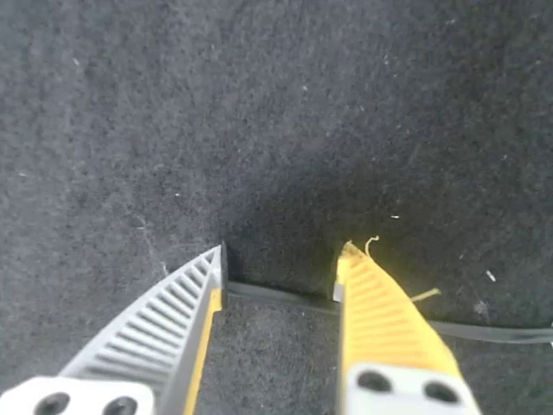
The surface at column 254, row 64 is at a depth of 103 millimeters.
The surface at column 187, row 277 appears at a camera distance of 106 millimeters.
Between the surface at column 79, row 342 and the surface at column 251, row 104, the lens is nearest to the surface at column 251, row 104.
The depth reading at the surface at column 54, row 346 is 131 millimeters.
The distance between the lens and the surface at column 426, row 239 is 121 millimeters.
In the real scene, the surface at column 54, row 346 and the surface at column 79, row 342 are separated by 9 millimeters, point to point.
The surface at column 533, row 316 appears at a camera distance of 132 millimeters.
